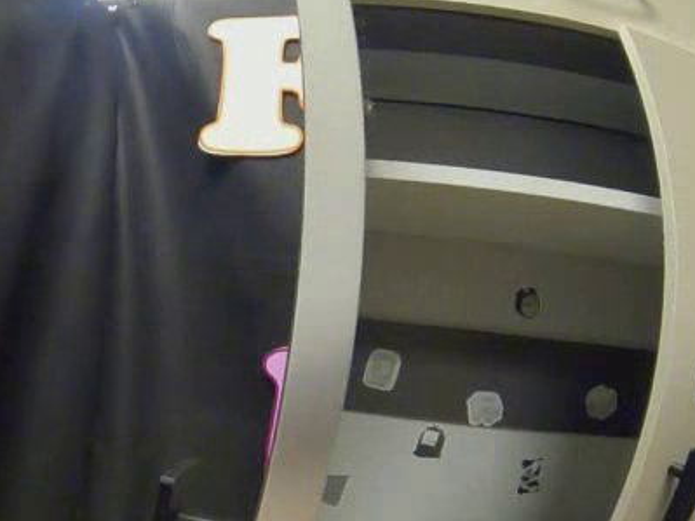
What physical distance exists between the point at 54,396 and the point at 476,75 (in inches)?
27.65

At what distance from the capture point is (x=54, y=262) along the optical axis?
69.8 centimetres

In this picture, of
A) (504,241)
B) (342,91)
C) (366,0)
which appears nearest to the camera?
(342,91)

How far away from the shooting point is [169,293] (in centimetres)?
80.4

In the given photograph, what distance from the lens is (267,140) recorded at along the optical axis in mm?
800

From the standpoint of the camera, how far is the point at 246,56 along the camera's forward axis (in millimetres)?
817

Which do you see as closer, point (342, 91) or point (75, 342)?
point (342, 91)

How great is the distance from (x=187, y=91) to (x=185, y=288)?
363 millimetres

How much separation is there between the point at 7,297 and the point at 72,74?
0.432 m

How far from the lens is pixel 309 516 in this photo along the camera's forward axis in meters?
0.130

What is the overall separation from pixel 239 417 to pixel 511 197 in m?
0.564

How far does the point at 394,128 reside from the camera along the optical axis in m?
0.669

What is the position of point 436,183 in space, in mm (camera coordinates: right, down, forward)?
(70, -63, 415)

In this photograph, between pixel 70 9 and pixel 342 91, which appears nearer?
pixel 342 91

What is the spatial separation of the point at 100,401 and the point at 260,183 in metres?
0.457

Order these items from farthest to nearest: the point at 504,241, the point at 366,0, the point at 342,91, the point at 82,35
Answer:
the point at 82,35
the point at 504,241
the point at 366,0
the point at 342,91

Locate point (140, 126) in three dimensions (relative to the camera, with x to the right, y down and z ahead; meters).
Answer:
(-0.316, -0.251, 0.838)

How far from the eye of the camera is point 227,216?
0.822m

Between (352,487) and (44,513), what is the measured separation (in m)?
0.441

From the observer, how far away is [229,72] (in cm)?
81.4

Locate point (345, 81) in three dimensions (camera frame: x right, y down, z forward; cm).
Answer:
(0.4, -5.3, 14.4)

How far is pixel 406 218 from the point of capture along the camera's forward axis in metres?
0.559

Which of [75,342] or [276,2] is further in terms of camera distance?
[276,2]
